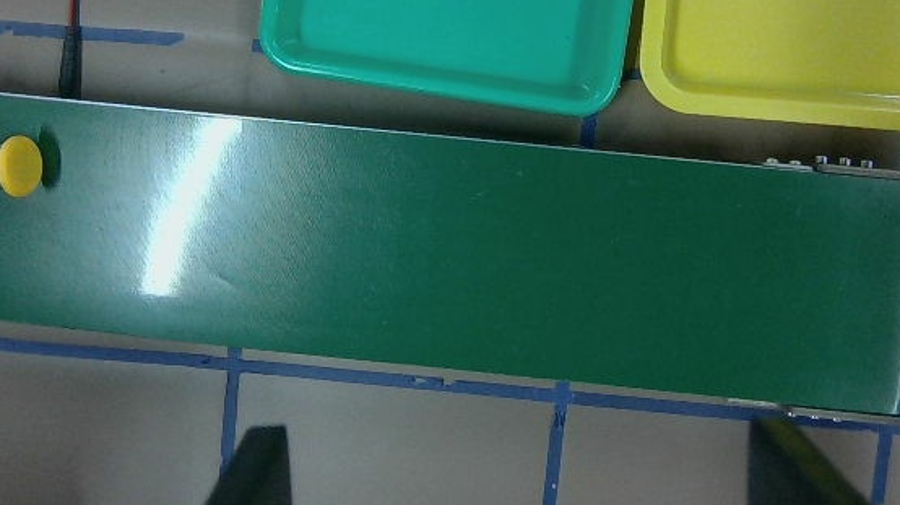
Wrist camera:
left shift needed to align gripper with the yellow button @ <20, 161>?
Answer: Yes.
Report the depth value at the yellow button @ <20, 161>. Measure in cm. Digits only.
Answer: 47.9
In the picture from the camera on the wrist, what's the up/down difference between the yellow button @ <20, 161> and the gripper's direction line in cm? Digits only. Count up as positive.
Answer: +2.5
